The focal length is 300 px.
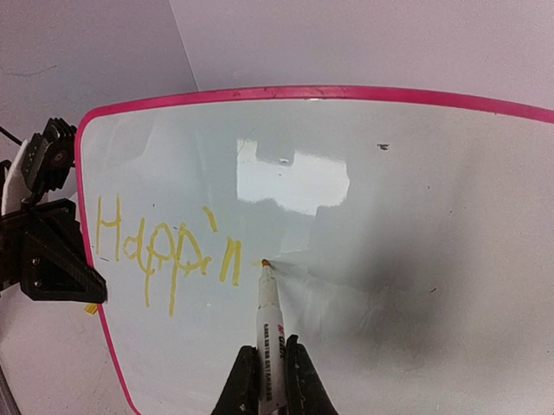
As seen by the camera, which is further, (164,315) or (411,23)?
(411,23)

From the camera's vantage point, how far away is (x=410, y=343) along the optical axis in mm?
127

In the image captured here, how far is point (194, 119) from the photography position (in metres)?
0.139

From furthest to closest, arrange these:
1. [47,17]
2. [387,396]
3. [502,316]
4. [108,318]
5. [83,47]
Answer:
[83,47] > [47,17] > [108,318] > [387,396] > [502,316]

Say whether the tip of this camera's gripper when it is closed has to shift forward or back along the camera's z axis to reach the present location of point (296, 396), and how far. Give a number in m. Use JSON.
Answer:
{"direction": "back", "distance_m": 0.031}

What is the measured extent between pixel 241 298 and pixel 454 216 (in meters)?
0.112

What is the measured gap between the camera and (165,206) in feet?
0.509

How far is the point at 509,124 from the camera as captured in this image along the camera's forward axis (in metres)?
0.094

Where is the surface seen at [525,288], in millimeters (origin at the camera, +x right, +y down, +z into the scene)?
(123, 39, 103)

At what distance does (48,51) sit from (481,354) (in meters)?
0.729

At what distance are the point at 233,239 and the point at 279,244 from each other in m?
0.024

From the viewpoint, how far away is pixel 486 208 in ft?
0.346

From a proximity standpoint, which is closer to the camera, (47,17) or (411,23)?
(411,23)

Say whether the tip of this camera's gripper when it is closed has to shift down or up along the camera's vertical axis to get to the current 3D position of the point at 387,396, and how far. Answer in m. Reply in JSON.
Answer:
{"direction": "down", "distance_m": 0.055}

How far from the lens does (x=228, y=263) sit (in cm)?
15.0

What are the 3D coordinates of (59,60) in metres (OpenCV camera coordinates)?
(-0.423, -0.295, 0.443)

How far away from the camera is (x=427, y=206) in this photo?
115mm

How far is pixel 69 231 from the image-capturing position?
203mm

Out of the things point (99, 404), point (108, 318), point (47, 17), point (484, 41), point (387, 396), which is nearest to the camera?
point (387, 396)

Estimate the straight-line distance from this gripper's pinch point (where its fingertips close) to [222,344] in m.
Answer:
0.082

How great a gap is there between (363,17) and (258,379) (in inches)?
19.49

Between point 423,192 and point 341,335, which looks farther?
point 341,335

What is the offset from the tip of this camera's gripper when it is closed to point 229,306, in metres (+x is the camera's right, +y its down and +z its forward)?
(-0.024, 0.002, 0.062)

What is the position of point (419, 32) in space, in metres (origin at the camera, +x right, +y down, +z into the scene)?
(0.221, -0.261, 0.352)

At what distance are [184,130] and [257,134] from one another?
0.128 ft

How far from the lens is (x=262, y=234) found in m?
0.141

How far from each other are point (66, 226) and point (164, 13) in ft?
2.056
